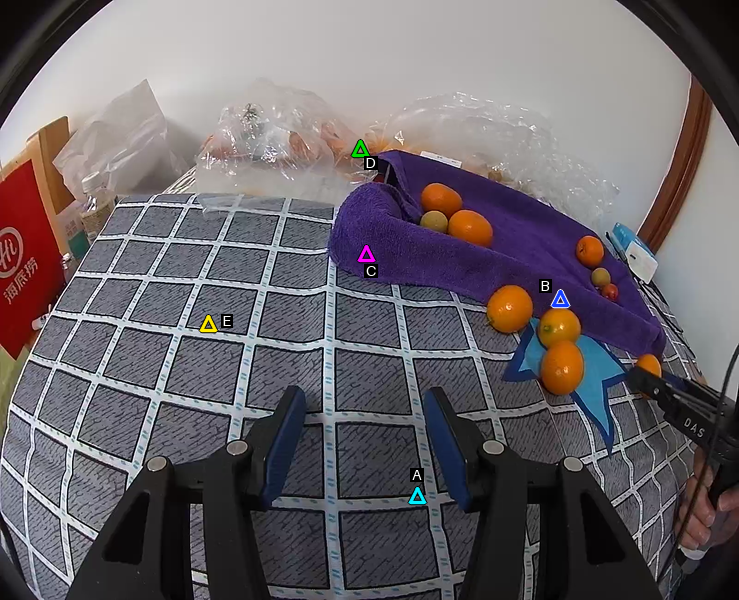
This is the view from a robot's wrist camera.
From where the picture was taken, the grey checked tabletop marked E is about 5.4 in away.
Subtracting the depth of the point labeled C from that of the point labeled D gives 3.0 in.
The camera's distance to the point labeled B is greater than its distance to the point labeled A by 3.1 in.
